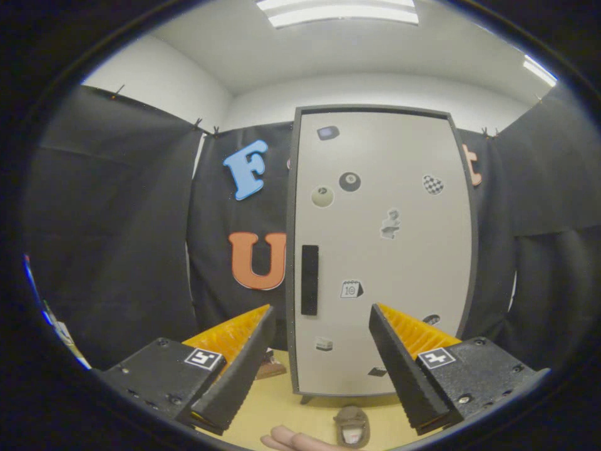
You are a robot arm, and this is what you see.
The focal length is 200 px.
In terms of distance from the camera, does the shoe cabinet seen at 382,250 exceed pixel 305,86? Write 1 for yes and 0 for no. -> 0
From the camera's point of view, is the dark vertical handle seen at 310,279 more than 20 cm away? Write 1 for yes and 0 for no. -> 1
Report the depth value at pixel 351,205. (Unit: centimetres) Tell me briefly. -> Looking through the camera, pixel 351,205 is about 37.0 cm away.
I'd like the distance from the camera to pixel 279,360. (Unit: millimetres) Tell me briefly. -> Pixel 279,360 appears at a camera distance of 644 mm.
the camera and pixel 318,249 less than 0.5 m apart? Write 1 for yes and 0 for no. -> 1
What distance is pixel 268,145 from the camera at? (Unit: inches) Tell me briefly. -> Pixel 268,145 is at a depth of 41.4 in.
